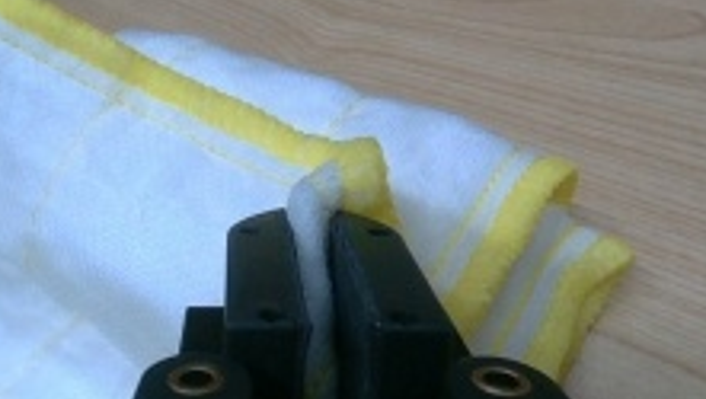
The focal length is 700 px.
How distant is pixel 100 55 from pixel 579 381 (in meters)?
0.11

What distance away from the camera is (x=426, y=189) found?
0.395ft

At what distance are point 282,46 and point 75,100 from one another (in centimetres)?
10.7

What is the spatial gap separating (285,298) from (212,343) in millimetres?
12

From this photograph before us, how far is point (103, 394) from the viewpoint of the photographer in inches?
5.10

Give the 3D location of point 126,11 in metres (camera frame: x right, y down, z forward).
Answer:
(-0.084, -0.070, 0.252)

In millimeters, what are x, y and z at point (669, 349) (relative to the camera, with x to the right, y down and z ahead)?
(58, 28, 139)

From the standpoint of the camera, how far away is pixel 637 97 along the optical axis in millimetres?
182

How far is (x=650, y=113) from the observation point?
17.9cm

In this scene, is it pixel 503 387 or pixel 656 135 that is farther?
pixel 656 135

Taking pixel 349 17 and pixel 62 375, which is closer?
pixel 62 375

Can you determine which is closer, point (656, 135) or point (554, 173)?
point (554, 173)

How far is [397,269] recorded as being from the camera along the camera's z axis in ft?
0.28

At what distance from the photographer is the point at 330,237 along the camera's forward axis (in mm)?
98

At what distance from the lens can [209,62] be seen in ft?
0.54

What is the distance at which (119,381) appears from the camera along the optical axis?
0.427 feet

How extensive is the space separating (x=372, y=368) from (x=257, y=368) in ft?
0.04

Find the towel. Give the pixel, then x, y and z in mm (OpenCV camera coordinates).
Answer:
(107, 164), at (-42, -6, 113)
